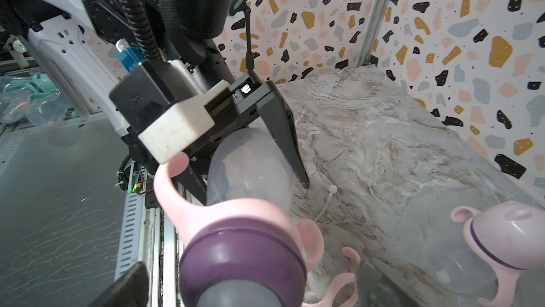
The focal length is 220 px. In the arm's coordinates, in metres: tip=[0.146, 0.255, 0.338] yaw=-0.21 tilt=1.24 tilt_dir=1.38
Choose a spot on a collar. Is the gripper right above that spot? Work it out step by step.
Collar: at (243, 261)
Going straight down, the gripper lands at: (254, 272)
Offset right in the image ~ -0.004 m
Offset up in the image ~ -0.001 m
Image right, in the arm's axes = (cos(yaw), sin(yaw)) = (cos(-0.21), sin(-0.21)) = (0.978, -0.208)
Image up, in the arm's axes = (-sin(yaw), cos(yaw)) = (0.208, 0.978)
Move = offset right * image right + offset up * image up = -0.004 * (0.978, -0.208) + (-0.001) * (0.208, 0.978) = (-0.004, 0.000) m
Goal = tip + move = (0.146, 0.255) + (-0.004, 0.000) = (0.142, 0.255) m
Distance to move = sqrt((-0.004)**2 + 0.000**2) = 0.004 m
Lined up (within 0.02 m)? 0.004 < 0.02, so yes
